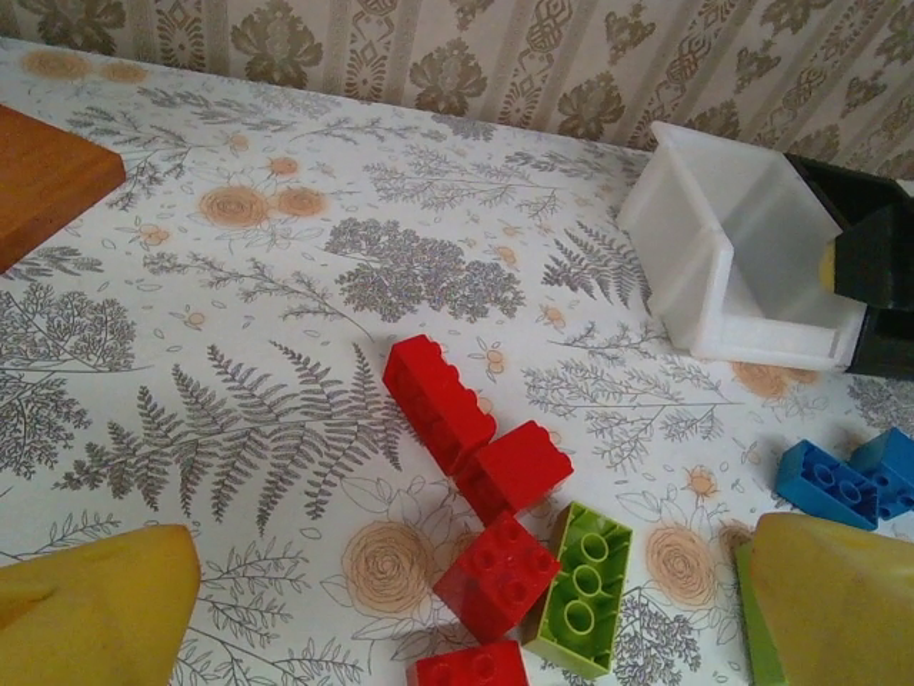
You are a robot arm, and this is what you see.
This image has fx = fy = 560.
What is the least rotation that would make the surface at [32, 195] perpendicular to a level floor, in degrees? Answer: 88 deg.
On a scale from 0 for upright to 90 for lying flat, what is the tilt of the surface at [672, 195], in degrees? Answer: 5 deg.
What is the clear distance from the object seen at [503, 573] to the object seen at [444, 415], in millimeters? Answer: 35 millimetres.
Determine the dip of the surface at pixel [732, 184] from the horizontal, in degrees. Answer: 84 deg.
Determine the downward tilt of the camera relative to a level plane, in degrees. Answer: 48 deg.
